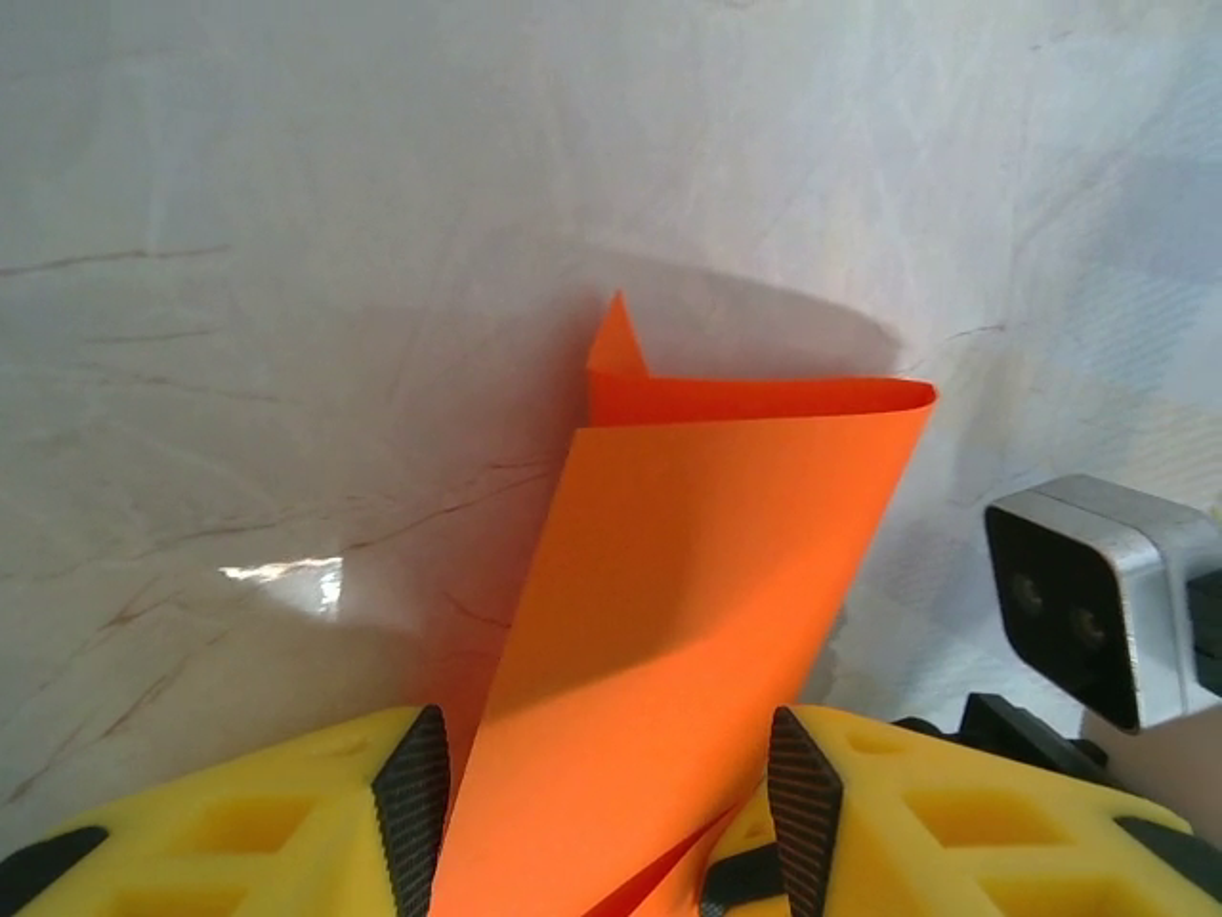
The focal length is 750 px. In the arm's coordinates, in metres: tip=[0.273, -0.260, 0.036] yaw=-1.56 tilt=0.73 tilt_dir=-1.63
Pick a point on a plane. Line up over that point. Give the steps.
Plane: pixel (713, 572)
Spot straight below the gripper: (550, 695)
Gap right in the image ≈ 0.027 m
Gap up in the image ≈ 0.009 m
Image right, in the arm's axes = (cos(yaw), sin(yaw)) = (cos(-1.56), sin(-1.56)) = (0.011, -1.000)
Image up, in the arm's axes = (-sin(yaw), cos(yaw)) = (1.000, 0.011)
Move = gap right × image right + gap up × image up = 0.027 × (0.011, -1.000) + 0.009 × (1.000, 0.011) = (0.009, -0.027) m
Goal = tip + move = (0.273, -0.260) + (0.009, -0.027) = (0.282, -0.287) m
Length of the move = √(0.009² + (-0.027)²) = 0.028 m
Already lined up (within 0.02 m)? 0.028 ≥ 0.02, so no
